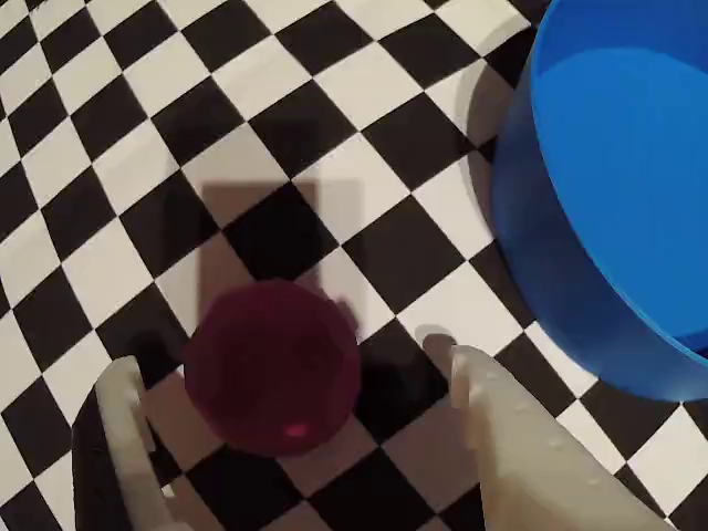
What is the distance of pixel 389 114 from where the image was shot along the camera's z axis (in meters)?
0.146

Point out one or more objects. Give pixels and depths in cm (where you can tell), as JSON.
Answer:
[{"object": "blue box", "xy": [575, 221]}, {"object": "pink ball", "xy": [270, 365], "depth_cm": 10.1}]

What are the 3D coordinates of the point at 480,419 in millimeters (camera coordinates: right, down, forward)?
(14, 27, 98)

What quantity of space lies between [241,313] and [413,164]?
0.059 metres

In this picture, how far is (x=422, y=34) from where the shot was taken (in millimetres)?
153

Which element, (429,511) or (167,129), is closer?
(429,511)

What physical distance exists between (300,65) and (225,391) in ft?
0.290

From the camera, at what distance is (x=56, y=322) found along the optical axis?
12.9 centimetres

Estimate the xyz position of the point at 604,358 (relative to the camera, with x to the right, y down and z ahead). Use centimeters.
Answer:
(4.2, 2.0, 11.5)

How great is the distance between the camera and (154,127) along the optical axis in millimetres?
144

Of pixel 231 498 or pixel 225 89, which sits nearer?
pixel 231 498

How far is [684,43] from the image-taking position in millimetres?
146

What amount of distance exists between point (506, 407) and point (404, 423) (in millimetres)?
37

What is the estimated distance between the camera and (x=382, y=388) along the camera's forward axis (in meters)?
0.128

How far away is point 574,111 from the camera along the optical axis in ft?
0.483

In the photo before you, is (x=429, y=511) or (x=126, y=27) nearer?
(x=429, y=511)

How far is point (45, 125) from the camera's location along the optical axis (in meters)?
0.145

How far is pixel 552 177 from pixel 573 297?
24 mm
